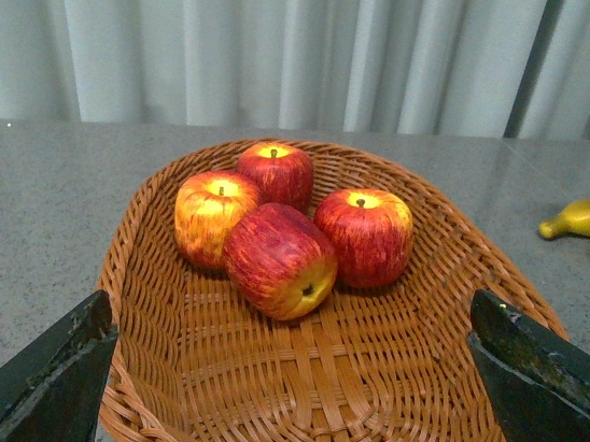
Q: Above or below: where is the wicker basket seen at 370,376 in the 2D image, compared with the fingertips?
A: Below.
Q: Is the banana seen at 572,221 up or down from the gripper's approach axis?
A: down
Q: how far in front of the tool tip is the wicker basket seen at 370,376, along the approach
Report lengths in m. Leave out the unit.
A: 0.090
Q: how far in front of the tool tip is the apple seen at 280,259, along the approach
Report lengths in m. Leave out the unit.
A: 0.127
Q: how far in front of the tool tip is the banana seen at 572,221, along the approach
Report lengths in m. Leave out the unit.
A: 0.267
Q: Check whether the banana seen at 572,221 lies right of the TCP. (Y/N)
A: Y.
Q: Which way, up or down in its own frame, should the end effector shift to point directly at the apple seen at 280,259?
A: down
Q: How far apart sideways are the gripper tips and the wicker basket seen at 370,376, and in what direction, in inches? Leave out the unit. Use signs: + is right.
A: +2.5
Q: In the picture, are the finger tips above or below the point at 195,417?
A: Above.
